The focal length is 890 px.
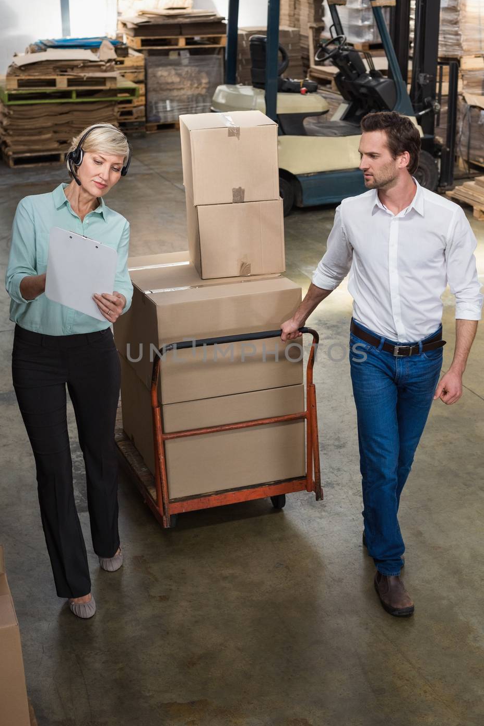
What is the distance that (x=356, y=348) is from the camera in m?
3.51

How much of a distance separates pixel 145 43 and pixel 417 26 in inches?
229

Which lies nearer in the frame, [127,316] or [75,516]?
[75,516]

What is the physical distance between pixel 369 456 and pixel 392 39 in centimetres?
812

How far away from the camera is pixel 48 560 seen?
4094mm

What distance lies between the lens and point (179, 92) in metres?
14.3

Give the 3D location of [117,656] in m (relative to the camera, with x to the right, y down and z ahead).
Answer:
(-0.48, 1.13, 3.46)

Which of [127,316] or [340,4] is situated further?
[340,4]

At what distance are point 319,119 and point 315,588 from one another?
8069mm

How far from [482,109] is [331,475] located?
23.5 feet

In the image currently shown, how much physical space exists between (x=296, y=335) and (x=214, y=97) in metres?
6.66

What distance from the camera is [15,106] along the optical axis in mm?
11539

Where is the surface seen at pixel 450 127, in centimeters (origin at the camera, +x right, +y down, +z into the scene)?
(239, -270, 1014)

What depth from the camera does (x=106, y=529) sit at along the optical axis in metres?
3.83

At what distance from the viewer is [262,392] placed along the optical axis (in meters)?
4.10

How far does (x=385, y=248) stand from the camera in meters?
3.36

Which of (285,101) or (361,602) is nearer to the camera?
(361,602)

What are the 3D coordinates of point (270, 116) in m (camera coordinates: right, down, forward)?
(0.29, -2.49, 8.97)

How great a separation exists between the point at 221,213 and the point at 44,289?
4.12ft

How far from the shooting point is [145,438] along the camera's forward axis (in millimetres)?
4363

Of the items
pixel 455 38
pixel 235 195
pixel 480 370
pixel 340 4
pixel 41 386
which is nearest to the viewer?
pixel 41 386

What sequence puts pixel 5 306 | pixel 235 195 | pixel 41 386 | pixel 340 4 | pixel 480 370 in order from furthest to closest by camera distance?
pixel 340 4, pixel 5 306, pixel 480 370, pixel 235 195, pixel 41 386

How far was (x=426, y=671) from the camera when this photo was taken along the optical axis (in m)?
3.35
